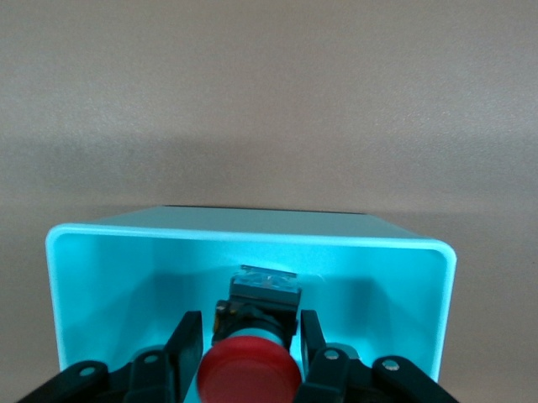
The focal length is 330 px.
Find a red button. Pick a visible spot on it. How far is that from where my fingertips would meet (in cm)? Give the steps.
Where the fingertips would meet: at (251, 328), depth ~ 16.4 cm
Red button: at (247, 368), depth ~ 11.4 cm
Ahead = object depth - fingertip depth = 11.4 - 16.4 = -5.0 cm
Right of the fingertips ~ 0.2 cm
Down from the fingertips ~ -0.4 cm
Distance = sqrt(ahead**2 + right**2 + down**2) = sqrt((-5.0)**2 + 0.2**2 + (-0.4)**2) = 5.0 cm
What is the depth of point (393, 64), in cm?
16.4
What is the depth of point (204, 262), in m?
0.19
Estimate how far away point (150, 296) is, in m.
0.19
